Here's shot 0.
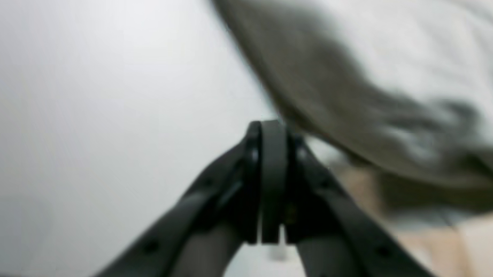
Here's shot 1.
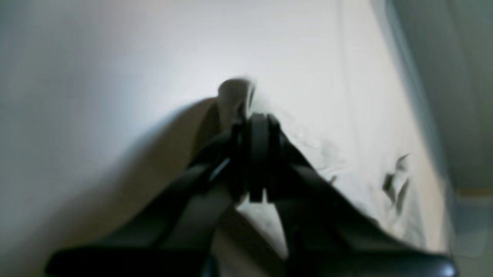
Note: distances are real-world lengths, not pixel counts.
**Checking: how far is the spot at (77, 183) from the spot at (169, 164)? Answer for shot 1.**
Roughly 5.6 cm.

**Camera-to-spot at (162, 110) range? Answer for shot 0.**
Roughly 18.2 cm.

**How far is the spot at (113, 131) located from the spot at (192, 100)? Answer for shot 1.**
Roughly 6.3 cm.

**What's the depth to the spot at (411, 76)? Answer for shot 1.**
Roughly 53.4 cm.

